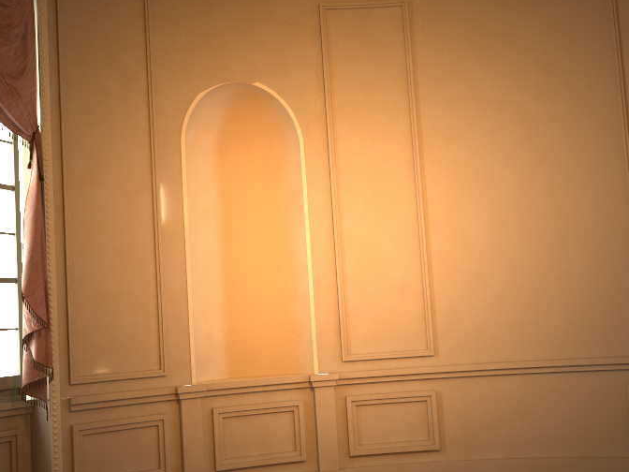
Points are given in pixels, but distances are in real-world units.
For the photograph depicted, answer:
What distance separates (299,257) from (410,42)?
75.0 inches

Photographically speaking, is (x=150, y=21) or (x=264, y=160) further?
(x=264, y=160)

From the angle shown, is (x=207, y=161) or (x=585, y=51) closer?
(x=585, y=51)

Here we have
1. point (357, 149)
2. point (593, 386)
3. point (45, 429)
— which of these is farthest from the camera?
point (357, 149)

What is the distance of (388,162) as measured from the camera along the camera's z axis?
6.50m

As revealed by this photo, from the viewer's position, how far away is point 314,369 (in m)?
6.26

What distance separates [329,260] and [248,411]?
1.29 m

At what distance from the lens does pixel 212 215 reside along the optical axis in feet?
21.7

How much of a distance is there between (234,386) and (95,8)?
2869 millimetres

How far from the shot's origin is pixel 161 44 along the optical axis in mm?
6182

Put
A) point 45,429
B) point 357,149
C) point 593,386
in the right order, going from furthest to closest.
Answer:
point 357,149
point 593,386
point 45,429

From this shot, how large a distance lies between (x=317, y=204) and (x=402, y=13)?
1.68 metres

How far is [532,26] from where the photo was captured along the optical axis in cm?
639

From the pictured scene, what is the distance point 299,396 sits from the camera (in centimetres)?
622

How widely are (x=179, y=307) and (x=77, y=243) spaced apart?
33.7 inches

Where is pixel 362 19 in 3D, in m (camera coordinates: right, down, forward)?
(0.38, -1.72, 6.63)

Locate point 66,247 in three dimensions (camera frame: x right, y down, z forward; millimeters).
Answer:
(-1646, 79, 5554)

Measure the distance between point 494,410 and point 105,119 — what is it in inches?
140

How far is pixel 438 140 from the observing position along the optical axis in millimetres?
6490

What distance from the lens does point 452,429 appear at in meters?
6.25

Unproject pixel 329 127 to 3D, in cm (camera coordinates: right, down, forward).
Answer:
(11, -84, 648)

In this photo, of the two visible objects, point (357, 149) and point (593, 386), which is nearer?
point (593, 386)

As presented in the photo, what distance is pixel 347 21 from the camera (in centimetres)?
662
